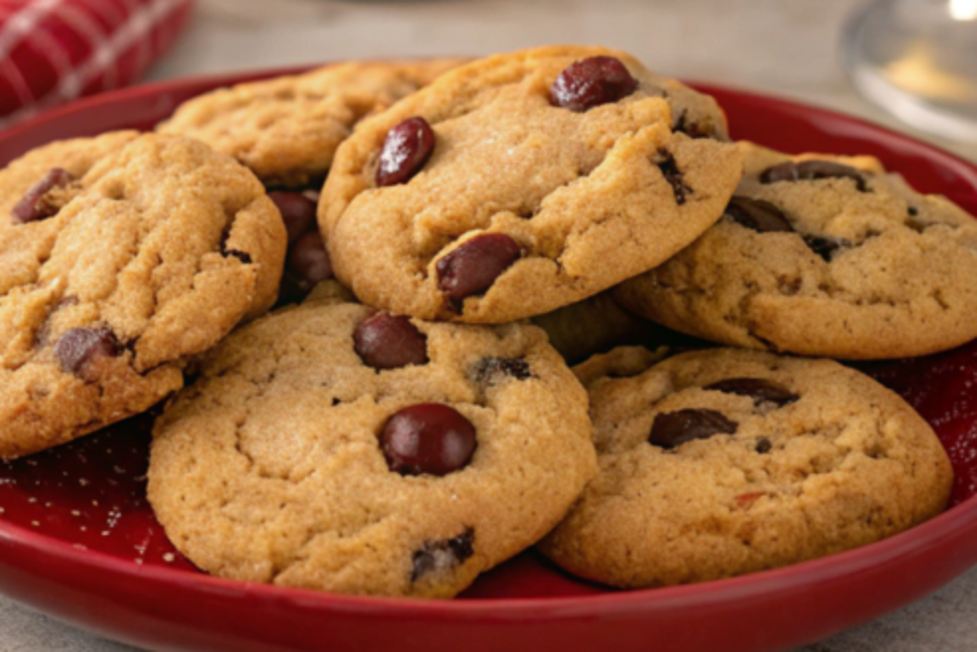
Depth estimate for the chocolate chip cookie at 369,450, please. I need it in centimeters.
Roughly 46.6 centimetres

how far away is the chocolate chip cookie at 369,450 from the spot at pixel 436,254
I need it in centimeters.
Roughly 4.3 centimetres

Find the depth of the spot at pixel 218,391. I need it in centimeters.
Roughly 48.9 centimetres

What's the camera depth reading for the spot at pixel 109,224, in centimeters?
Roughly 50.7 centimetres

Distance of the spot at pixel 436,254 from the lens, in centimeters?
Roughly 49.1 centimetres

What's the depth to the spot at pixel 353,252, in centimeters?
Roughly 49.9 centimetres

